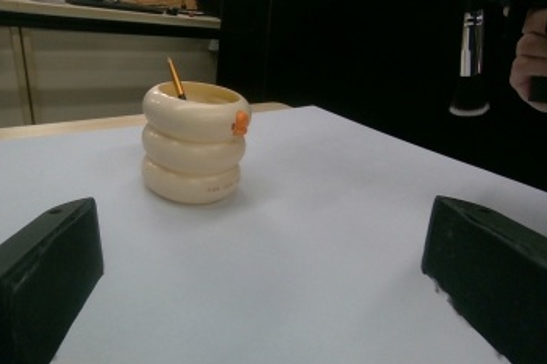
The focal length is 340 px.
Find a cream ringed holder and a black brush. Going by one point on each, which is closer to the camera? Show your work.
Cream ringed holder: pixel (193, 144), depth ~ 29.6 cm
Black brush: pixel (472, 58), depth ~ 25.5 cm
Comparison: 25.5 < 29.6
Closer: black brush
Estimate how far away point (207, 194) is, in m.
0.318
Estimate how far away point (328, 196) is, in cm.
38.4
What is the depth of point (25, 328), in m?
0.061
